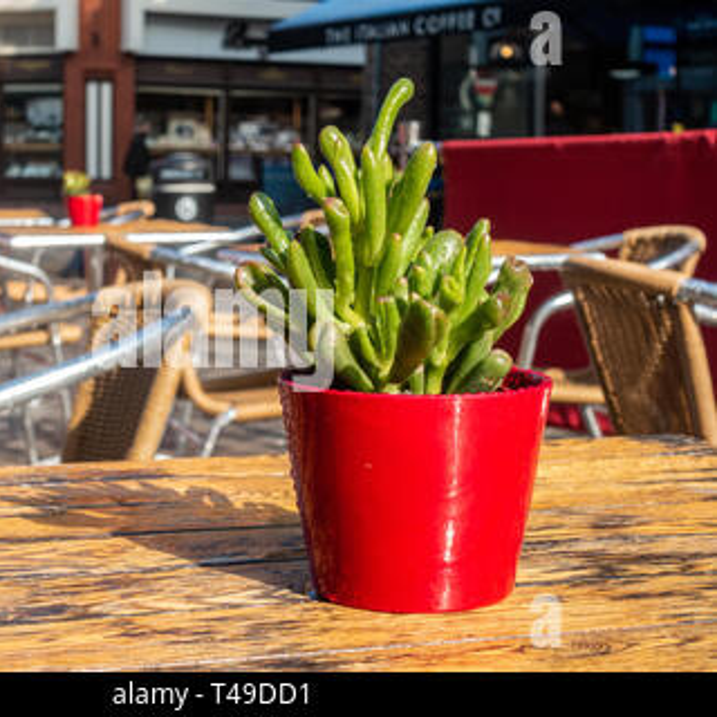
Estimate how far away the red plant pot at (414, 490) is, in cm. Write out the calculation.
Opposite edges: (279, 393), (550, 393)
Actual size ≈ 17.5 cm
Size in pixels = 550 − 279 = 271 px
Focal length ≈ 1370 px
Depth = focal length × actual size / size in pixels = 1370 × 17.5 / 271 = 88.5 cm
